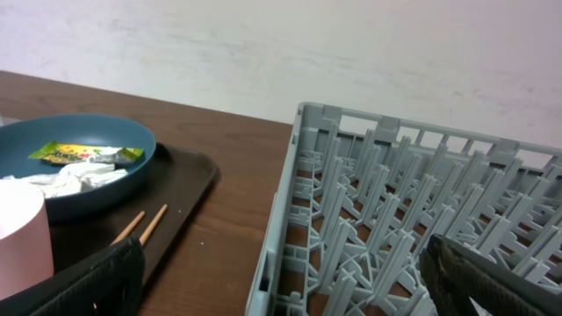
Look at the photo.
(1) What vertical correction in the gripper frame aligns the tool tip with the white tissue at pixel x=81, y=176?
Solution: 8.8 cm down
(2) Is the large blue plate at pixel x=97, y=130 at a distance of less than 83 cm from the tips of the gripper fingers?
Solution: yes
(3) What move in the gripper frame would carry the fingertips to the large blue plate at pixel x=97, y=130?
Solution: 26.8 cm left, 6.6 cm down, 32.0 cm forward
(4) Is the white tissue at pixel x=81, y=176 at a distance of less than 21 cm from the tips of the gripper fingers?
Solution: no
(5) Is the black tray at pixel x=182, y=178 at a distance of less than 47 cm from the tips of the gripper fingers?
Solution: yes
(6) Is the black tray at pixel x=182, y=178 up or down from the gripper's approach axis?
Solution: down
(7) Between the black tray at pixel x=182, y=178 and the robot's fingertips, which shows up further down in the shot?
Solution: the robot's fingertips
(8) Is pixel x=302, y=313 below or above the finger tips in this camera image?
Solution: below
